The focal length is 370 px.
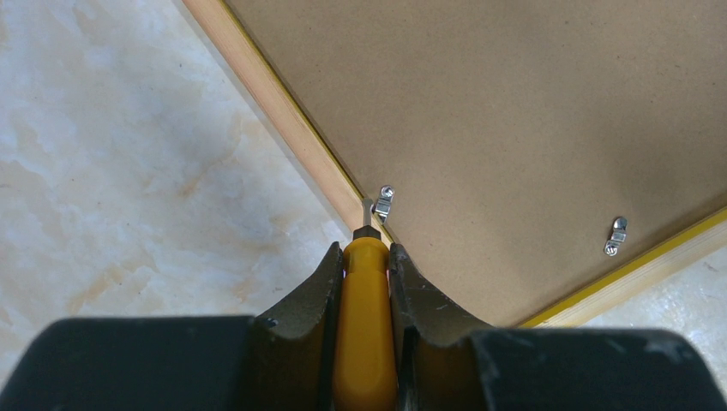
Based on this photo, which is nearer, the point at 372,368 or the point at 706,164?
the point at 372,368

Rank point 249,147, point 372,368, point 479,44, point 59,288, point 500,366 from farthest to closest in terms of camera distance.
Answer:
point 59,288, point 249,147, point 479,44, point 372,368, point 500,366

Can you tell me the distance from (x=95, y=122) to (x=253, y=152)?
9.3 centimetres

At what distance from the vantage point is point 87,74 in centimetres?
20.6

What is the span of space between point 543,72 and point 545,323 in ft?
0.483

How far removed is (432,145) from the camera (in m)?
0.206

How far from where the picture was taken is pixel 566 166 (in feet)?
0.677

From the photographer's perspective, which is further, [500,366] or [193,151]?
[193,151]

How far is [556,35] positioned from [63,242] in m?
0.313

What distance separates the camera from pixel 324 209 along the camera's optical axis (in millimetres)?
223

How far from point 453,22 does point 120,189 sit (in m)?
0.214

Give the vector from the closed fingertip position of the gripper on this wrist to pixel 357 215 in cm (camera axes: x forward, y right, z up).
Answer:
(6.7, -0.7, 1.4)

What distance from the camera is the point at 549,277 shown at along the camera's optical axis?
0.733ft

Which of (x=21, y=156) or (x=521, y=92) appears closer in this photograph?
(x=521, y=92)

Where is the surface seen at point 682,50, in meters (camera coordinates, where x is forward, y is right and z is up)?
(0.190, 0.162, 0.081)

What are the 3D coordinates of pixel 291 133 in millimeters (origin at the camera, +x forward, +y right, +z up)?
(211, -45, 41)

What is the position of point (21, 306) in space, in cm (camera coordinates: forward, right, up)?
(24.2, -23.0, -6.6)

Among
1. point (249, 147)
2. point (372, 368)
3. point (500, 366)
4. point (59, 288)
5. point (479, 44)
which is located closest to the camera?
point (500, 366)

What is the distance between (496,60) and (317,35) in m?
0.095

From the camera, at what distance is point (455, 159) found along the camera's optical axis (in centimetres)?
20.7

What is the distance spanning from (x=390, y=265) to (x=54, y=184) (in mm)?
223

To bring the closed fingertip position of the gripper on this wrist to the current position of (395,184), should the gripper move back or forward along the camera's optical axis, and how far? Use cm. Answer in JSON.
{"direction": "forward", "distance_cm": 6.3}

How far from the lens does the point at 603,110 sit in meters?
0.198

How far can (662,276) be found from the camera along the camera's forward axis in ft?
0.695

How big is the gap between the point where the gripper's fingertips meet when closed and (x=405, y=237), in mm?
75

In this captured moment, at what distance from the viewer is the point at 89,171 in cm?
21.9

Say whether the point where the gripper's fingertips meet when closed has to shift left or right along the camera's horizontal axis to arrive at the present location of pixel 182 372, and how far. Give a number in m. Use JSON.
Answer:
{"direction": "left", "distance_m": 0.016}
